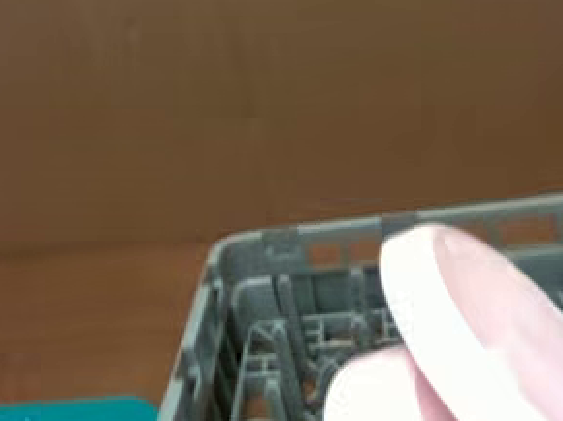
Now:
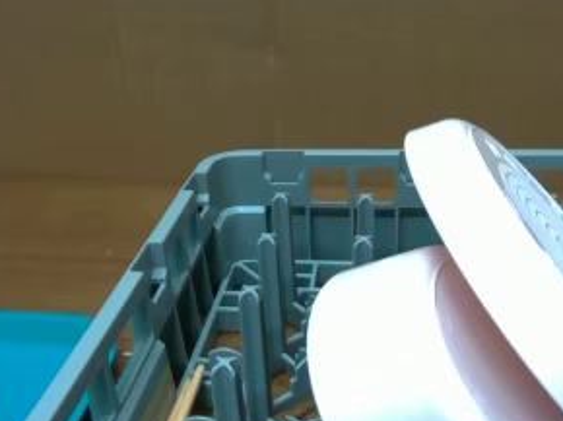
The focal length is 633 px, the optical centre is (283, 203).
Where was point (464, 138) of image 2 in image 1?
[426, 252]
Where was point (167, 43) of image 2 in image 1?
[160, 122]
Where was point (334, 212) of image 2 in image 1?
[331, 274]
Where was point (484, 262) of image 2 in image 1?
[447, 375]
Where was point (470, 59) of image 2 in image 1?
[434, 104]
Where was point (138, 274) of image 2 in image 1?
[180, 383]
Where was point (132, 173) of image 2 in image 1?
[145, 237]
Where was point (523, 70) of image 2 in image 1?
[482, 108]
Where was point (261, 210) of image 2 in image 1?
[268, 281]
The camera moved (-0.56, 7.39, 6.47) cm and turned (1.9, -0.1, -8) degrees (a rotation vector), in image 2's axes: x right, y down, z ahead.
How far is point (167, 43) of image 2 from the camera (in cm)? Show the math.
Match in image 1: (160, 122)
Lens distortion: small
Corrected for the turn = (160, 122) rotated by (-1.9, 0.1, 8) degrees = (173, 127)
Disparity in y = 127 - 43 = 84 px
Pixels from centre = 127 - 203 = -76 px
Depth = (focal length * move down - pixels from centre * move ahead) / disparity = (633 * 7.39 - (-76) * 6.47) / 84 = (4677.87 - (-491.72)) / 84 = 5169.59 / 84 = 61.5 cm
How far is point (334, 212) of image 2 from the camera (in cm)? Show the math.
Match in image 1: (331, 274)
Lens distortion: small
Corrected for the turn = (331, 274) rotated by (-1.9, 0.1, 8) degrees = (320, 301)
Disparity in y = 301 - 212 = 89 px
Pixels from centre = 301 - 203 = 98 px
Depth = (focal length * move down - pixels from centre * move ahead) / disparity = (633 * 7.39 - 98 * 6.47) / 89 = (4677.87 - 634.06) / 89 = 4043.81 / 89 = 45.4 cm
